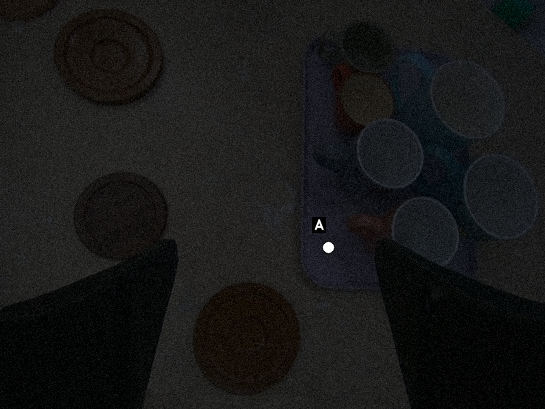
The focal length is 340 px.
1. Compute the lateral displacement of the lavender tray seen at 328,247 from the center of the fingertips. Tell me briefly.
0.058 metres to the right or so.
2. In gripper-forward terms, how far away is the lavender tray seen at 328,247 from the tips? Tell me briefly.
Looks like 0.122 metres.
